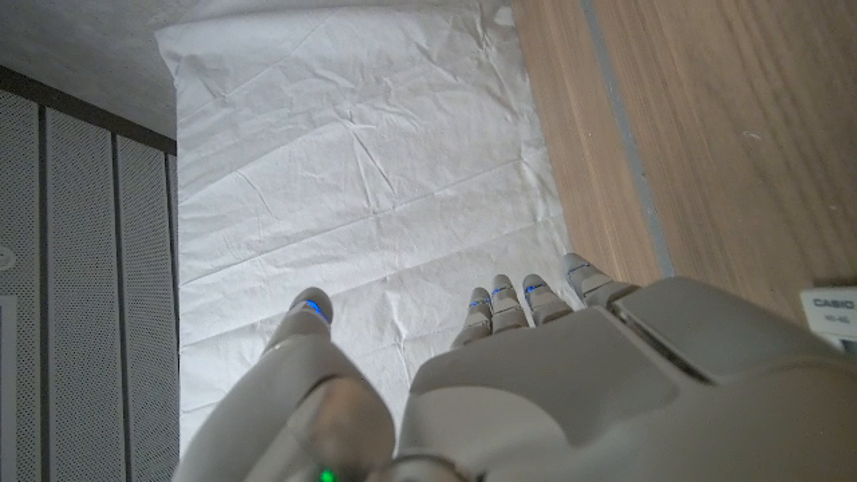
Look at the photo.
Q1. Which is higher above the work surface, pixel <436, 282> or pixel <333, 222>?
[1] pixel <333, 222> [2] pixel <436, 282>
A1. [1] pixel <333, 222>

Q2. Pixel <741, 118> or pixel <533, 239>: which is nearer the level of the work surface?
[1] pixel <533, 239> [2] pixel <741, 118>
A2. [2] pixel <741, 118>

